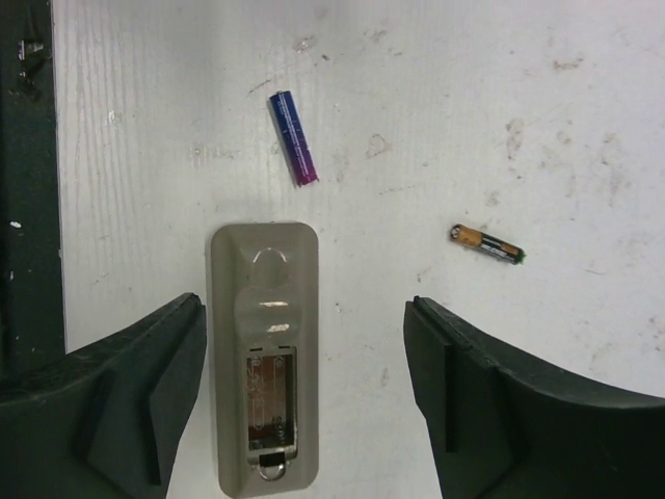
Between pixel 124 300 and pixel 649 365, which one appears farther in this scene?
pixel 649 365

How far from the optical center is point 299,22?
0.209 metres

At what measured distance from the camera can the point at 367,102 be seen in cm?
22.3

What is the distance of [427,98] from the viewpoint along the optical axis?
232 millimetres

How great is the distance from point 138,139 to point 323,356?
13.7 centimetres

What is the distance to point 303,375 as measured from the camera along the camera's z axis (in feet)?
0.691

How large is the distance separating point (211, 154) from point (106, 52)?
6.1 cm

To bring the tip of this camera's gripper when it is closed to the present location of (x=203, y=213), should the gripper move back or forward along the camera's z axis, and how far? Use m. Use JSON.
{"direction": "forward", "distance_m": 0.059}

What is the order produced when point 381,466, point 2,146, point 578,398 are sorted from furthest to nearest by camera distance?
point 381,466, point 2,146, point 578,398

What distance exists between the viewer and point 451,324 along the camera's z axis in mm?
115

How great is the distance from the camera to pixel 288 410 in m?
0.210

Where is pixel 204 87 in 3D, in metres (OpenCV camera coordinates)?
(-0.058, -0.073, 0.201)

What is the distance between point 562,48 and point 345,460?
0.254 m

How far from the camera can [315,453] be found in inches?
8.77

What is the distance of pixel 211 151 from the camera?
20.5cm

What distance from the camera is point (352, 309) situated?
23.5 cm

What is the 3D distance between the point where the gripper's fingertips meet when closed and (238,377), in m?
0.075

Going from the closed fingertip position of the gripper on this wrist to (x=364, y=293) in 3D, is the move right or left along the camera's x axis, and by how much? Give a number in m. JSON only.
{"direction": "right", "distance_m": 0.026}

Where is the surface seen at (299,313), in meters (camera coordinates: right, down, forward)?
(-0.015, 0.029, 0.205)

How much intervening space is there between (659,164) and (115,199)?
0.308 metres

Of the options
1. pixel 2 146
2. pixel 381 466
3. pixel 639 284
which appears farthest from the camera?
pixel 639 284

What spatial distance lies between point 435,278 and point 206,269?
121mm

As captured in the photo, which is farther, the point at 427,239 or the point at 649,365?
the point at 649,365

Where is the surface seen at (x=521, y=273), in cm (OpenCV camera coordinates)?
(10.7, 1.4, 26.1)

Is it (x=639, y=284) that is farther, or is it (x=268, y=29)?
(x=639, y=284)

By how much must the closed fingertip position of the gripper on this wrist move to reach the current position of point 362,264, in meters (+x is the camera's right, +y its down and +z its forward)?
(0.024, -0.010, 0.084)

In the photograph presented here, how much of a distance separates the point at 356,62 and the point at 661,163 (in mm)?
201
